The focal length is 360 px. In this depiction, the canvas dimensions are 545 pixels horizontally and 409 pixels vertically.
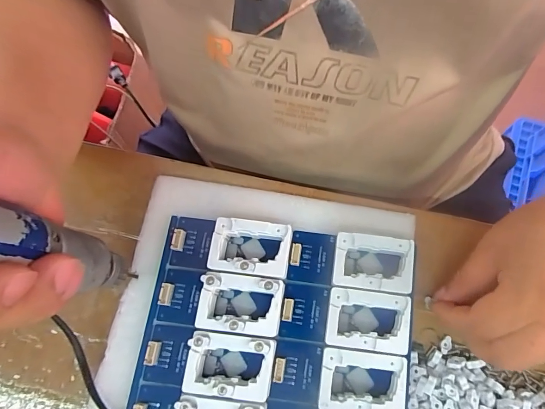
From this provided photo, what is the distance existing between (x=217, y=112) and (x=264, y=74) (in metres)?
0.065

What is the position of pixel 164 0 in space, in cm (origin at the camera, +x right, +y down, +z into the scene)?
(-6.4, -12.5, 24.2)

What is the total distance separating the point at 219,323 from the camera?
0.245 m

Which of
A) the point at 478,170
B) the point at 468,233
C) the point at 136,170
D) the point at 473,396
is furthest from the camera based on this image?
the point at 478,170

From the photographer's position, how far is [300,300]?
0.845ft

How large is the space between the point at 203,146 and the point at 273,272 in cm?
16.6

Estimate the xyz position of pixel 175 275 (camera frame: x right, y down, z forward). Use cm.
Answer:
(-7.1, 5.5, 27.7)

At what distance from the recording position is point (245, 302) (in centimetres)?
26.5

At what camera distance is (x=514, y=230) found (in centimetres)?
21.3

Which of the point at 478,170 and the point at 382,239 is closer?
the point at 382,239

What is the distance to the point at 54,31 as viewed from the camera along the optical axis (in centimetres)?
28.6

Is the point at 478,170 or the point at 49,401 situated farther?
the point at 478,170

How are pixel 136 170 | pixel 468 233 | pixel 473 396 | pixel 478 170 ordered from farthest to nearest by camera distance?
pixel 478 170 > pixel 136 170 > pixel 468 233 > pixel 473 396

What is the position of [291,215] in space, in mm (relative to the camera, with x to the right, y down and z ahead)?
(17, 10, 293)

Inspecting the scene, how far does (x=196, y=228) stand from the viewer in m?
0.287

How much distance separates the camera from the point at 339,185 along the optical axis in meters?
0.303

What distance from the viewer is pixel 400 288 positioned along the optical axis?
0.238 metres

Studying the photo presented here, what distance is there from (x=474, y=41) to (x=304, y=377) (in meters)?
0.239

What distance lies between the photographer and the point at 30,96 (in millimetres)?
239

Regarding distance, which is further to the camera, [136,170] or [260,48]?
[136,170]

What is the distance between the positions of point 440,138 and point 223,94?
180mm

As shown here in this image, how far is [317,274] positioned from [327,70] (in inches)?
5.75

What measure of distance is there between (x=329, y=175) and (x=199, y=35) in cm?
13.8
